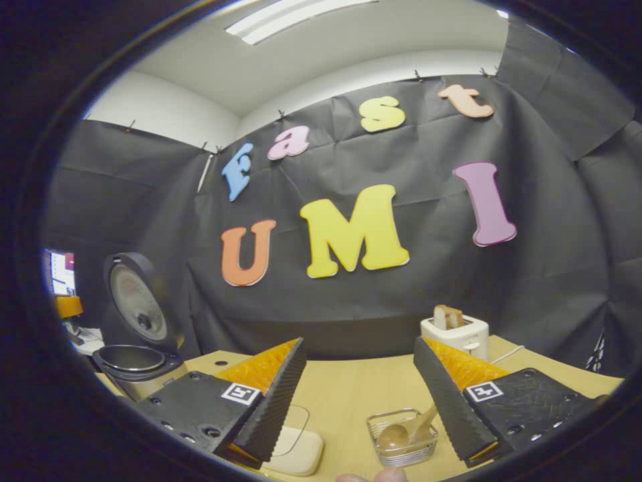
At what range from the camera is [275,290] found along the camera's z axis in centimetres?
83.8

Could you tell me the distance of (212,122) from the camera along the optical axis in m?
1.88

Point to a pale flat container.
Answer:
[295,450]

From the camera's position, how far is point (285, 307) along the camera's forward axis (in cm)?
79.5

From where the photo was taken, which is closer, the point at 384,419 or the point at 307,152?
the point at 384,419

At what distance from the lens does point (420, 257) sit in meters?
0.61

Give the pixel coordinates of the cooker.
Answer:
[134, 348]

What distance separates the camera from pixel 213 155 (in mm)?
1483

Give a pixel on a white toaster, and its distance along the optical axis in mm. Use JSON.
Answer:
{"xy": [455, 333], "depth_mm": 360}

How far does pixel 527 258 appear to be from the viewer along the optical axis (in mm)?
447

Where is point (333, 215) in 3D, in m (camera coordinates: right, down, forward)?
(0.044, -0.108, 0.802)

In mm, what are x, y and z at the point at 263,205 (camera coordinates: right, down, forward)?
(-272, -191, 1011)

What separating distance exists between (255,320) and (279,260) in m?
0.31

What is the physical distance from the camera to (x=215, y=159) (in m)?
1.45

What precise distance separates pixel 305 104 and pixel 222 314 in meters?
2.05

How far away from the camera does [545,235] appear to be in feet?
1.37

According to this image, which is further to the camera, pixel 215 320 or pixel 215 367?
pixel 215 320

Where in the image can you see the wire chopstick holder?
(399, 455)

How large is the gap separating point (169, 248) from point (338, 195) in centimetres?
102.8

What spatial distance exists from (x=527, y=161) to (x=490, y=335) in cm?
69.9
